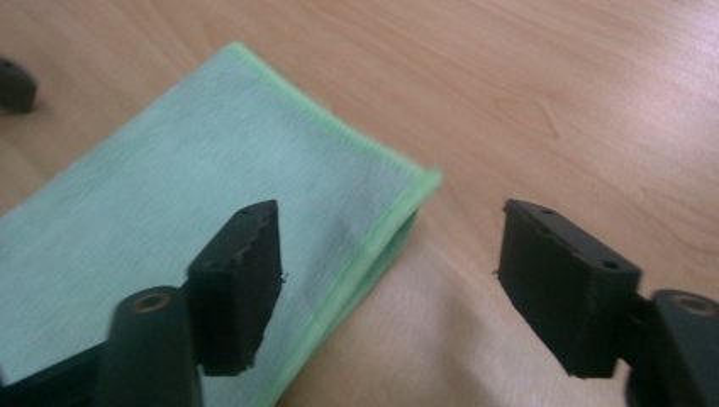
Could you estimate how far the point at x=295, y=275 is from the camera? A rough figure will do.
In camera coordinates, the point at x=295, y=275 has a depth of 13 centimeters.
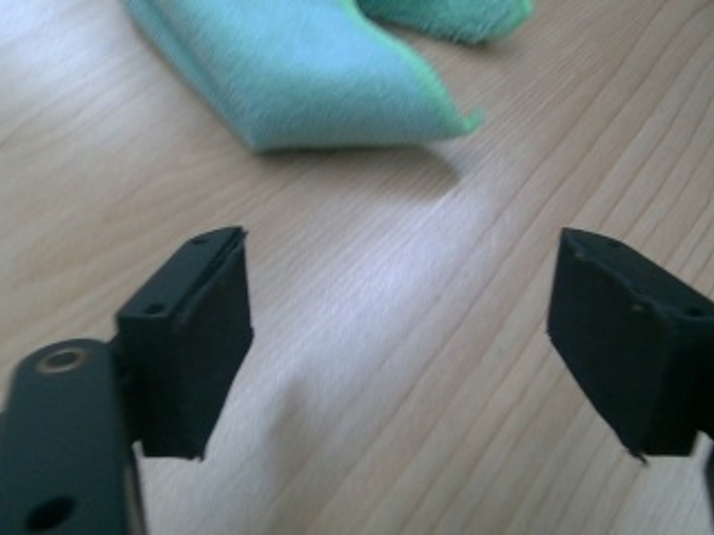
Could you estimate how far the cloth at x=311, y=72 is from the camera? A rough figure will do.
In camera coordinates, the cloth at x=311, y=72 has a depth of 16 centimeters.
